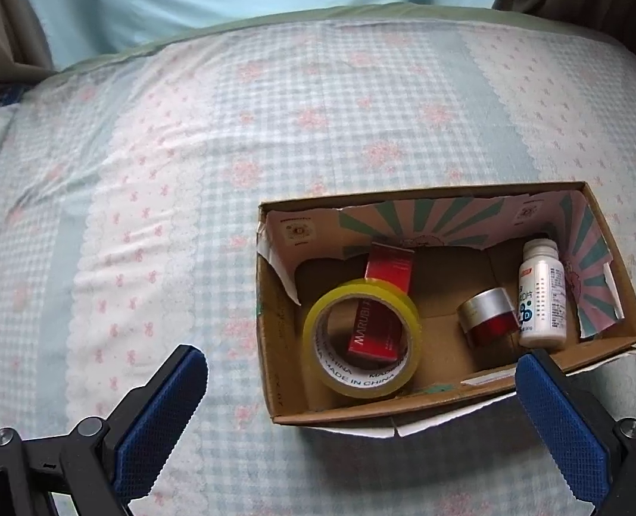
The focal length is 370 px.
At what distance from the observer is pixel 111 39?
0.800 metres

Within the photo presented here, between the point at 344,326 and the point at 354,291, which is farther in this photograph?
the point at 344,326

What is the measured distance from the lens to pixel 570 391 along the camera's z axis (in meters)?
0.074

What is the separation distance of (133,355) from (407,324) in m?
0.285

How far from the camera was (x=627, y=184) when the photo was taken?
0.381 metres

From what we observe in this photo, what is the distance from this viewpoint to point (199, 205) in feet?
1.388

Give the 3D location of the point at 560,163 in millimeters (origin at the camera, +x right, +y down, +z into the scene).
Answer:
(322, -126, 402)

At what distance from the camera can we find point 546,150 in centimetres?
41.3

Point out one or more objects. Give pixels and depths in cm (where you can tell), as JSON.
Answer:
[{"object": "red carton", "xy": [380, 312]}, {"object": "yellow tape roll", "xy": [361, 337], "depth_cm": 29.7}]

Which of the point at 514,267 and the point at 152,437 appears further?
the point at 514,267

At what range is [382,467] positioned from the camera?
28.6 centimetres

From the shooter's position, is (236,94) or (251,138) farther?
(236,94)

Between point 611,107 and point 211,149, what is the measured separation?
0.658 m

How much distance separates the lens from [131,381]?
339mm

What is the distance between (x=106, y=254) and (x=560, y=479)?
1.861 ft

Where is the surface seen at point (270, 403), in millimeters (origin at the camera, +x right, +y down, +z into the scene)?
(-33, 96, 229)

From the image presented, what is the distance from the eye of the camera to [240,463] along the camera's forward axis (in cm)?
29.8

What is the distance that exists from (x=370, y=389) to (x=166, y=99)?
52.1 centimetres
